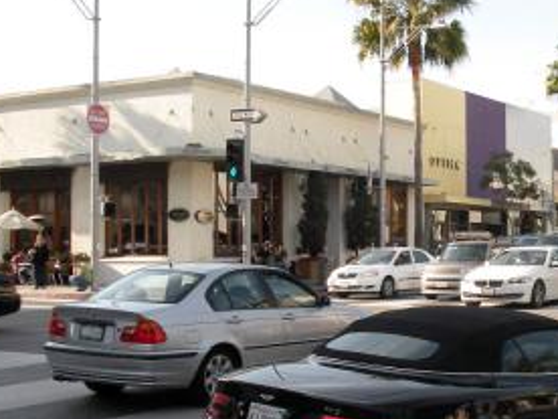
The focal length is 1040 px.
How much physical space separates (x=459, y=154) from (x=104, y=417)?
41850 mm

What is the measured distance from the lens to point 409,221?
148 ft

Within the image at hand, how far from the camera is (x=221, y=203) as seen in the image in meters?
36.5

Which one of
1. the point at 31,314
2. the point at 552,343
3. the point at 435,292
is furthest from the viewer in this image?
the point at 435,292

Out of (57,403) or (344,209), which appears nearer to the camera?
(57,403)

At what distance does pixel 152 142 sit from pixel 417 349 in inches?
1156

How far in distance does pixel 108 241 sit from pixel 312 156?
8.02 m

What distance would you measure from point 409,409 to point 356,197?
3476 centimetres

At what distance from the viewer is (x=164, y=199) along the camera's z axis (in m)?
35.6

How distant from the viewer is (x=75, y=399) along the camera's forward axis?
11.2 meters

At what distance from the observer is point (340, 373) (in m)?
6.50

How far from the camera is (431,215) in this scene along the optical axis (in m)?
49.4

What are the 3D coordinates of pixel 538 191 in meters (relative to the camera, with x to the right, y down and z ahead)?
(13.58, -1.00, 53.39)

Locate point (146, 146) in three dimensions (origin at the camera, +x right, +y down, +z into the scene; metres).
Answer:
(-4.30, -2.04, 35.46)

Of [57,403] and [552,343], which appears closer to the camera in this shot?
[552,343]

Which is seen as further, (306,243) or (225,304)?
(306,243)

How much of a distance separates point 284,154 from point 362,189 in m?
4.52

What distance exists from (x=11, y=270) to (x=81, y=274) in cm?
651

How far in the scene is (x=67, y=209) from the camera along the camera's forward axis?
126ft

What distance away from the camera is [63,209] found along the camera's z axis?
38.6m

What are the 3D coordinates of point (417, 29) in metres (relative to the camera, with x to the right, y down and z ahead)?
(5.20, -6.74, 39.03)

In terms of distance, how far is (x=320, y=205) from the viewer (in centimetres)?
3828

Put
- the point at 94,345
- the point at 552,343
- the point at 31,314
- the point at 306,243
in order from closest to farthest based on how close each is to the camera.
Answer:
1. the point at 552,343
2. the point at 94,345
3. the point at 31,314
4. the point at 306,243
